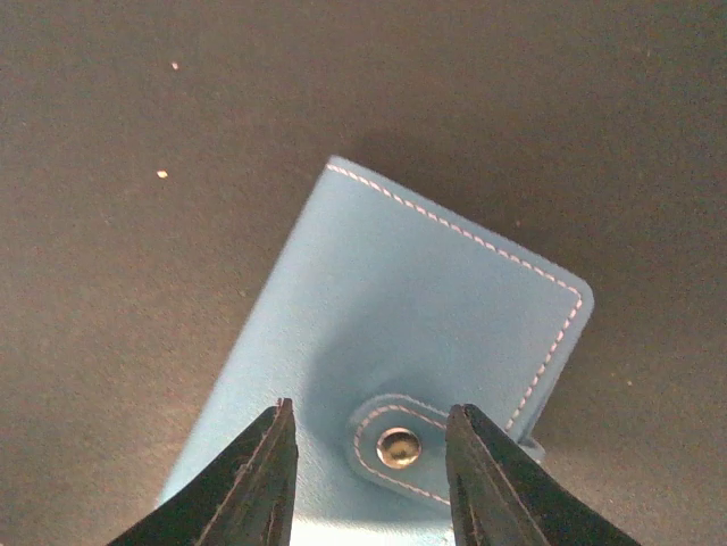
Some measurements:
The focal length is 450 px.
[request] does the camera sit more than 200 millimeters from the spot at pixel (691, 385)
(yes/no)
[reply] No.
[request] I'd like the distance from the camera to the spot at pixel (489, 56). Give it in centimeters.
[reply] 12.5 centimeters.
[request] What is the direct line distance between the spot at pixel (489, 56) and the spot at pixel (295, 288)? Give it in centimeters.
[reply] 8.5 centimeters.
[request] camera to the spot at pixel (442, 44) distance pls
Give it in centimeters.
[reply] 12.6 centimeters.
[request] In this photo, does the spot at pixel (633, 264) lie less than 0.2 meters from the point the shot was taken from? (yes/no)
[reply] Yes.
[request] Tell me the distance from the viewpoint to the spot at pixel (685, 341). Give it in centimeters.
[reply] 12.0 centimeters.
